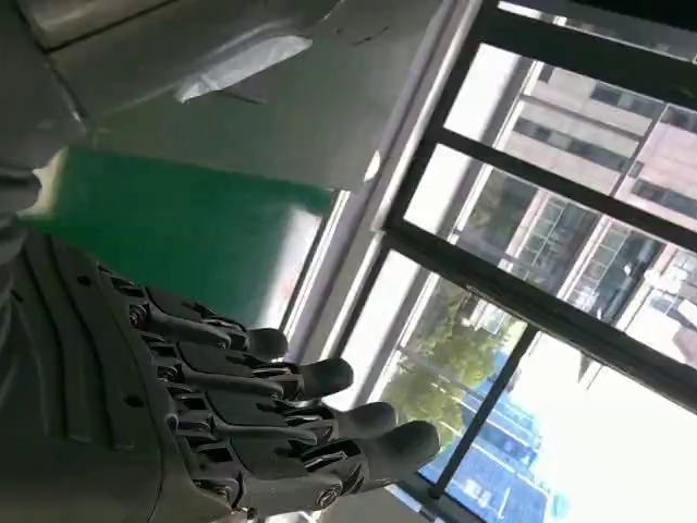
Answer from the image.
Range to the point at column 478, row 442? -> Around 2.571 m
How far does the point at column 230, row 306 sit from the point at column 223, row 306? -> Around 0.019 m
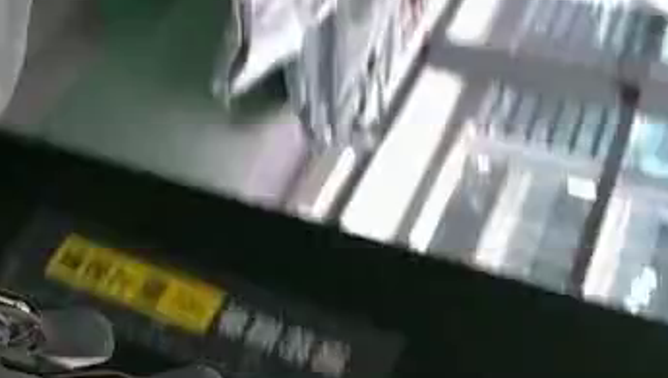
Range to the point at column 124, row 249? -> Around 0.393 m
How far does the point at column 361, row 367 sit from the point at column 210, row 346? -> Around 0.065 m
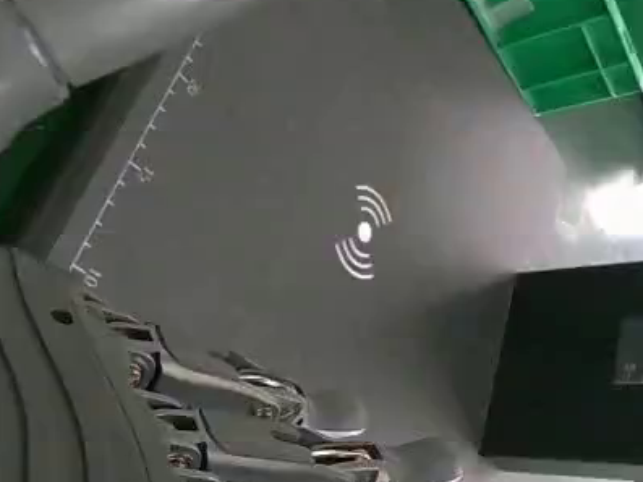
Range to the point at column 290, row 295? -> Around 0.336 m
How far does the point at column 38, row 143 sit from the point at column 290, row 295? -> Around 0.122 m
